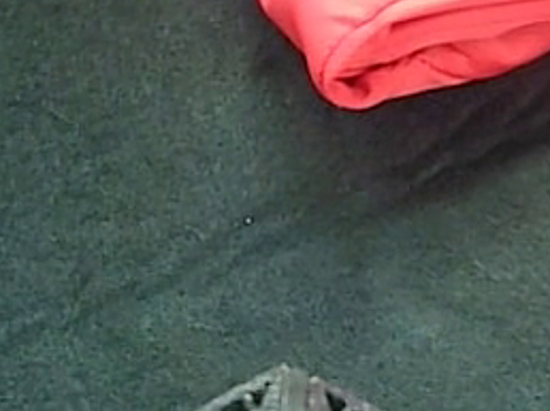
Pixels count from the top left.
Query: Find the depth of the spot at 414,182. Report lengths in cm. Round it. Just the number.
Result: 21
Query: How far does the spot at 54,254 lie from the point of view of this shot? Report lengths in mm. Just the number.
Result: 227
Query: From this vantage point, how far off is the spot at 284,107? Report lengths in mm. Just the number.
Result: 227
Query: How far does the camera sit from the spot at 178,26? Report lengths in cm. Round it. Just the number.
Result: 24
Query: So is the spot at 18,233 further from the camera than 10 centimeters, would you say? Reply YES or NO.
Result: YES
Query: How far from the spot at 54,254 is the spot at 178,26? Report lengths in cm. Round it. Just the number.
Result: 6
